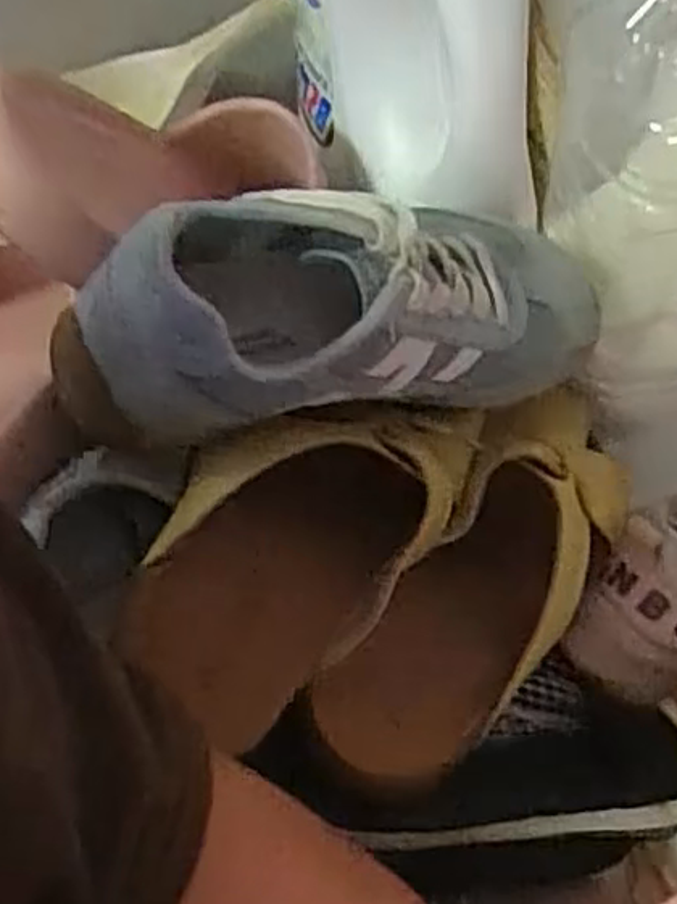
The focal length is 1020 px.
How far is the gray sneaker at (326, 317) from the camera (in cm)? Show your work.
Edges: (54, 348), (589, 276)
True size across the line of sight ≈ 22.3 cm
Size in pixels = √((589 - 54)² + (348 - 276)²) = 540 px
Distance = focal length × true size / size in pixels = 1020 × 22.3 / 540 = 42.1 cm
